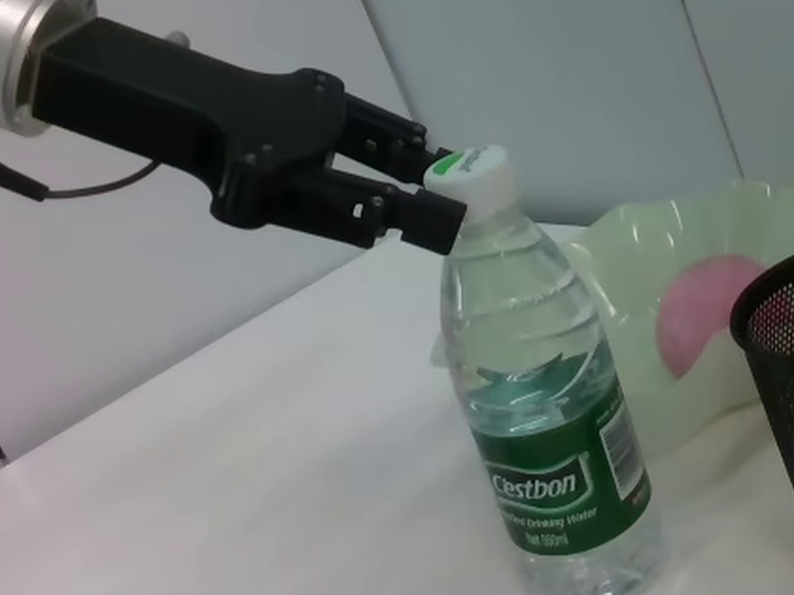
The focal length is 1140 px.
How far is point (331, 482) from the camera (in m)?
0.608
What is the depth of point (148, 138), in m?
0.385
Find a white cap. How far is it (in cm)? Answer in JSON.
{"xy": [475, 176], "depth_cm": 39.5}
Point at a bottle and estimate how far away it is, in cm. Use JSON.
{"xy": [526, 346], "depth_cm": 40.5}
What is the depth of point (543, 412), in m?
0.407
